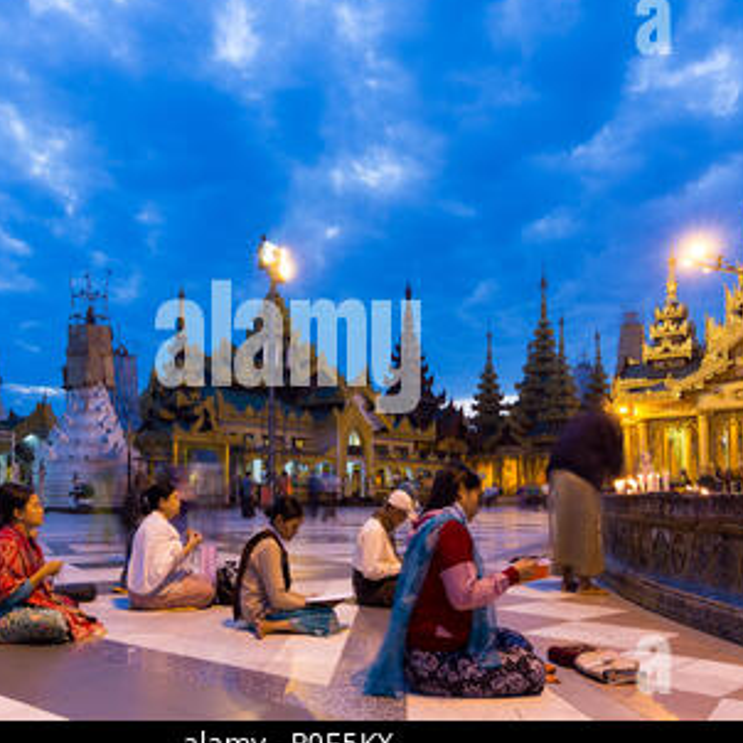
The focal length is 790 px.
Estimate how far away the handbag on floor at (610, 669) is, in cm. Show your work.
Endpoints: (573, 660), (638, 674)
Physical size ≈ 39.8 cm
Size in pixels = sqrt((638 - 573)^2 + (674 - 660)^2) = 66 px
Distance from the camera = focal length * physical size / size in pixels = 790 * 39.8 / 66 = 476.4 cm
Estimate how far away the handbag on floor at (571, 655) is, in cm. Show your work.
Endpoints: (546, 651), (596, 650)
Physical size ≈ 32.5 cm
Size in pixels = sqrt((596 - 546)^2 + (651 - 650)^2) = 50 px
Distance from the camera = focal length * physical size / size in pixels = 790 * 32.5 / 50 = 513.5 cm
